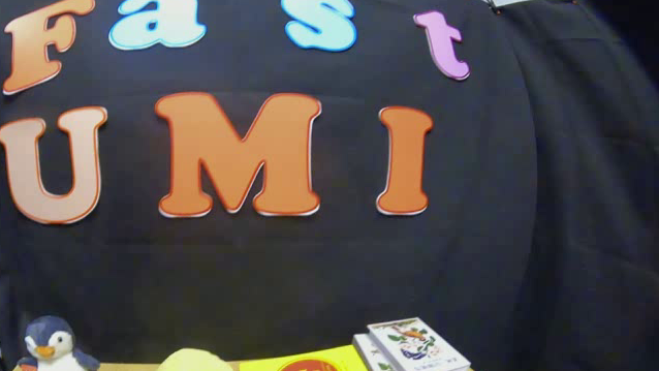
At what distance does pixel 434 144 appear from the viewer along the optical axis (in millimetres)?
876

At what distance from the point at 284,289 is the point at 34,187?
692 millimetres

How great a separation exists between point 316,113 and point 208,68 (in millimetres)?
261

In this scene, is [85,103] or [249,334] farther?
[249,334]

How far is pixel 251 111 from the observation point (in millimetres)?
714

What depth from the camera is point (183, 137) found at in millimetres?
675

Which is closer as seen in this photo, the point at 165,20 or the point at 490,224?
the point at 165,20

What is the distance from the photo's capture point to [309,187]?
30.18 inches

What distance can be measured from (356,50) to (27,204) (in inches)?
36.37

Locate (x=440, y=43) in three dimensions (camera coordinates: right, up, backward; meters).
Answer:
(0.358, 0.474, -0.865)

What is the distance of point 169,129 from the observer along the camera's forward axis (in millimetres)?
668

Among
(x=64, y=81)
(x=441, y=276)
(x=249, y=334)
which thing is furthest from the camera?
(x=441, y=276)

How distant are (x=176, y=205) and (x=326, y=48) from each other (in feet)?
1.81

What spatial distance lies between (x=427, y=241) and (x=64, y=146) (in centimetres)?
95.1

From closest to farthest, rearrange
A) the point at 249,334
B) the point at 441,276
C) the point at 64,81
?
the point at 64,81, the point at 249,334, the point at 441,276

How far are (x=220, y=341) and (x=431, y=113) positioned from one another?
0.88 metres

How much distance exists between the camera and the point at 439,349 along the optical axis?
65.6 cm

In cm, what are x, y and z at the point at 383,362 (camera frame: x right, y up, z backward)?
(14.7, -41.7, -64.3)

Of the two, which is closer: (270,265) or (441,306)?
(270,265)

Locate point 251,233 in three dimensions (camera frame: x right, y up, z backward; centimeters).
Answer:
(-17.5, -12.2, -74.2)

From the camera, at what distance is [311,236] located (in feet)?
2.58

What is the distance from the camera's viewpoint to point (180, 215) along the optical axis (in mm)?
687

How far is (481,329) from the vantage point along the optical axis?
99.8cm
